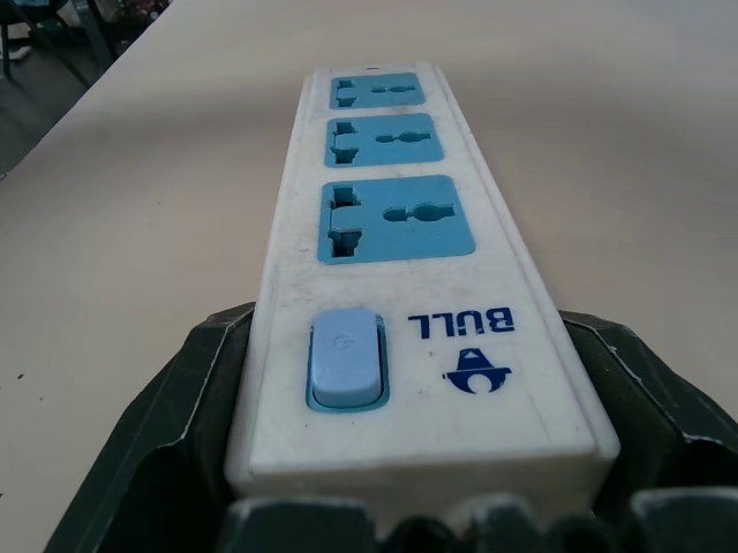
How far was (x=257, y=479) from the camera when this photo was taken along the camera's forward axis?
2.39 inches

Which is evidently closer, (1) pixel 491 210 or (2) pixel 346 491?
(2) pixel 346 491

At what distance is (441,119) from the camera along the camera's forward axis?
14.3 cm

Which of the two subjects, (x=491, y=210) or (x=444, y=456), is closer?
(x=444, y=456)

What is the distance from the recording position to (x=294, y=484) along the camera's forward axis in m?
0.061

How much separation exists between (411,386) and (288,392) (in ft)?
0.061

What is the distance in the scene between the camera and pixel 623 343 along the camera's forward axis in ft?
0.233

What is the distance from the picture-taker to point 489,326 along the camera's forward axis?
7.6 cm

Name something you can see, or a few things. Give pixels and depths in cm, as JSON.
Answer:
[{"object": "blue switch", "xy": [346, 358], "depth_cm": 7.0}]

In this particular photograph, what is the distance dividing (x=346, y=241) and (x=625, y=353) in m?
0.058

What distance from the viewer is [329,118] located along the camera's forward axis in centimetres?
14.7

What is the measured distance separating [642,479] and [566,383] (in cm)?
1.6

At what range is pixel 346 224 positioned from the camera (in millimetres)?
102

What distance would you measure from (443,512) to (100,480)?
4.6 centimetres

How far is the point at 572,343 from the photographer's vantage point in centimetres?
7.5

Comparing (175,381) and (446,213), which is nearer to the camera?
(175,381)

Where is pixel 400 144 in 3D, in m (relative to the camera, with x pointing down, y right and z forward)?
(-0.038, 0.011, 0.131)

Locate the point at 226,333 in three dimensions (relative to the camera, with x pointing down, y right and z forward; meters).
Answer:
(0.010, -0.023, 0.075)
